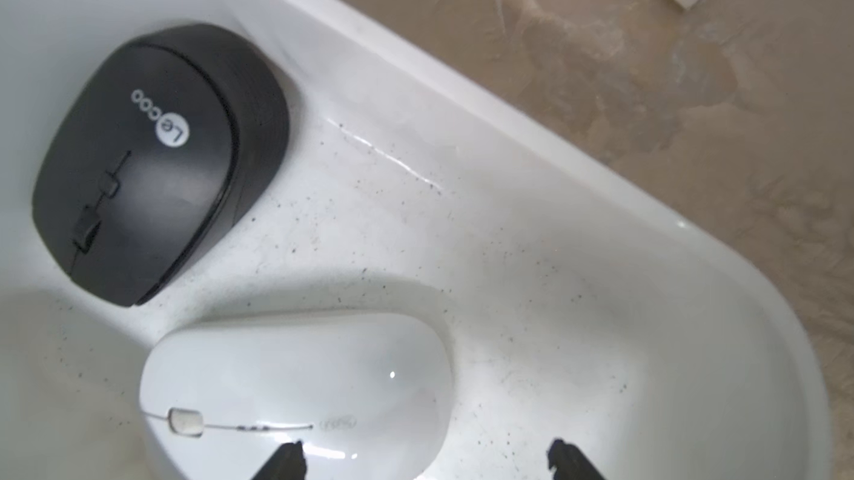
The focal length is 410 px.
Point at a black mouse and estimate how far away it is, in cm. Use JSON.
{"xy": [166, 152], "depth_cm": 12.9}
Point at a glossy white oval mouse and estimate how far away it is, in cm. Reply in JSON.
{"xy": [340, 382], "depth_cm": 13.1}
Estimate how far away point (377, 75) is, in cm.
10.6
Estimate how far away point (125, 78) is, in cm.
12.8
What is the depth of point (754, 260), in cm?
16.1
